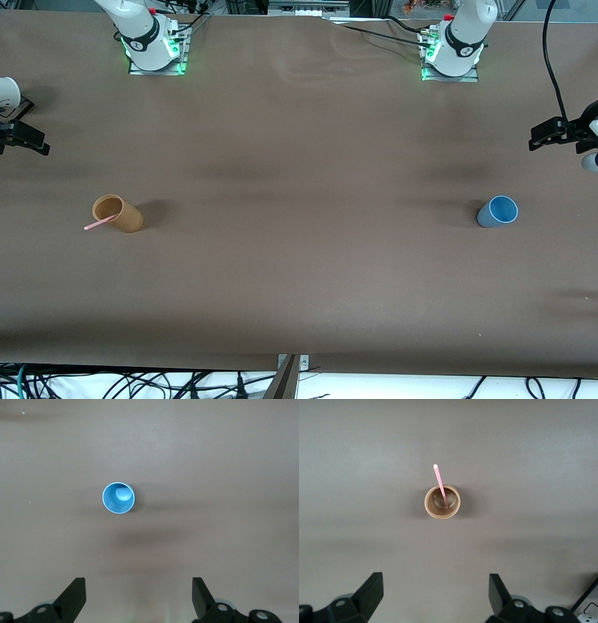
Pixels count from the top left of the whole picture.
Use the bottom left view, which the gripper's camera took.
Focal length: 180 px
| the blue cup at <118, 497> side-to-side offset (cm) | 8.6 to the left |
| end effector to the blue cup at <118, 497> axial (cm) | 38.4 |
